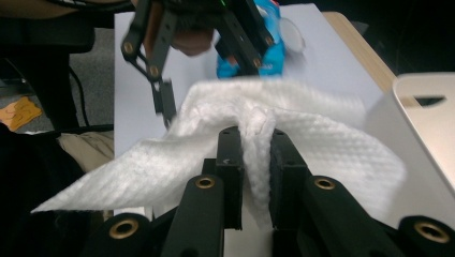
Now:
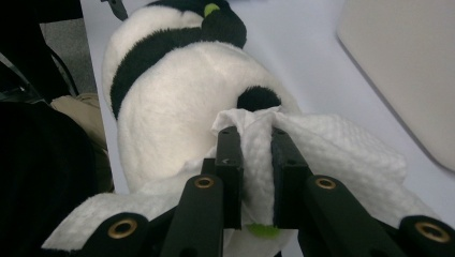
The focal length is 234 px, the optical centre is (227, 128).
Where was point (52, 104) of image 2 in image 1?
[60, 141]
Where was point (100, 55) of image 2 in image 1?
[122, 119]
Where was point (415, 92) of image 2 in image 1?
hidden
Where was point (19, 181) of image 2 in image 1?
[17, 236]
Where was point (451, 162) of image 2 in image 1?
out of view
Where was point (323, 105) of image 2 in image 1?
hidden
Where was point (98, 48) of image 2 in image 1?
[121, 111]
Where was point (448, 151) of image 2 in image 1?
out of view
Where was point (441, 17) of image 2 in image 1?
[420, 204]
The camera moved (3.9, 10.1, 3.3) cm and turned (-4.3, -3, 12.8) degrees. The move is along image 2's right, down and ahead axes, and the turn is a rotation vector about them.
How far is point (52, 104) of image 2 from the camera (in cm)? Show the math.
In image 1: (60, 141)
Lens distortion: small
Corrected for the turn = (60, 141) rotated by (4.3, 3, -12.8) degrees = (84, 157)
Shift in y = 157 - 104 = 53 px
Pixels from centre = 157 - 128 = 29 px
Depth = (focal length × move down - pixels from centre × move ahead) / shift = (234 × 10.1 - 29 × 3.3) / 53 = (2363.4 - 95.7) / 53 = 2267.7 / 53 = 42.8 cm
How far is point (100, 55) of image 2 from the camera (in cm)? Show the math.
In image 1: (122, 119)
Lens distortion: small
Corrected for the turn = (122, 119) rotated by (4.3, 3, -12.8) degrees = (135, 124)
Shift in y = 124 - 55 = 69 px
Pixels from centre = 124 - 128 = -4 px
Depth = (focal length × move down - pixels from centre × move ahead) / shift = (234 × 10.1 - (-4) × 3.3) / 69 = (2363.4 - (-13.2)) / 69 = 2376.6 / 69 = 34.4 cm
